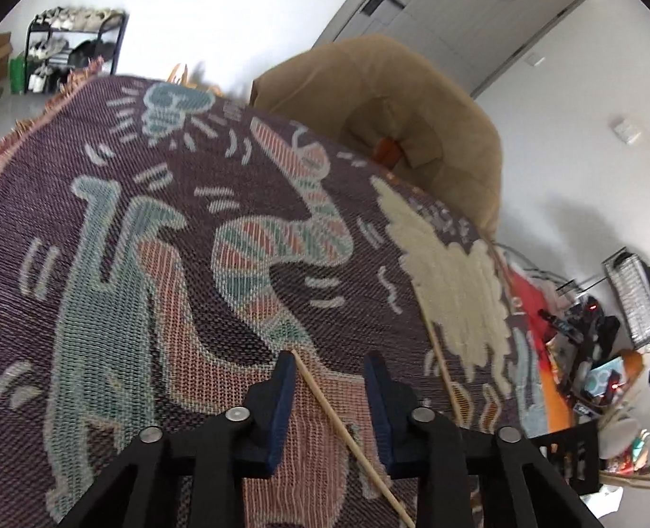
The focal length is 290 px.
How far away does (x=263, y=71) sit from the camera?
1.25 m

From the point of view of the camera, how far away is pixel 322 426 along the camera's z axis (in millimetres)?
160

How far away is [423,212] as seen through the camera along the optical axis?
15.02 inches

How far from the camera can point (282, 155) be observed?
0.28 m

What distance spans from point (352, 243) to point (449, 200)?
0.37 m

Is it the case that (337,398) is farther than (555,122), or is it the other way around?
(555,122)

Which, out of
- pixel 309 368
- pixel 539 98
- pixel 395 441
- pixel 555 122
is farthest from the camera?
pixel 539 98

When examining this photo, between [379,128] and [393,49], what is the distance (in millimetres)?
179

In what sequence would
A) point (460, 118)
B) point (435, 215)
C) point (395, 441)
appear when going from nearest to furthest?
point (395, 441)
point (435, 215)
point (460, 118)

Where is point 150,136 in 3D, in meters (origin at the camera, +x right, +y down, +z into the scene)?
(-0.150, -0.113, 0.203)

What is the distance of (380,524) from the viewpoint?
0.14 m

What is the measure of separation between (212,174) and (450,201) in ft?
1.55

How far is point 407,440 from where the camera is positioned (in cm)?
7.2

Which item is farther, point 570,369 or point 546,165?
point 546,165

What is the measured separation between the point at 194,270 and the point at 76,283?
0.08 metres

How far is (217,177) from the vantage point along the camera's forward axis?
22.0cm

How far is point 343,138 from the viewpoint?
0.54 meters

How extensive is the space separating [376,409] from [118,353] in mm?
129

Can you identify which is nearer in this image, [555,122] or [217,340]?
[217,340]

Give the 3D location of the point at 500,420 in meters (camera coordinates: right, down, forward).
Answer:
(0.199, 0.174, 0.253)

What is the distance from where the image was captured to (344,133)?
0.53 meters

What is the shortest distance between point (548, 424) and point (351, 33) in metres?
1.59

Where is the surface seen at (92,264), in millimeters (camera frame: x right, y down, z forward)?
(-137, -2, 133)
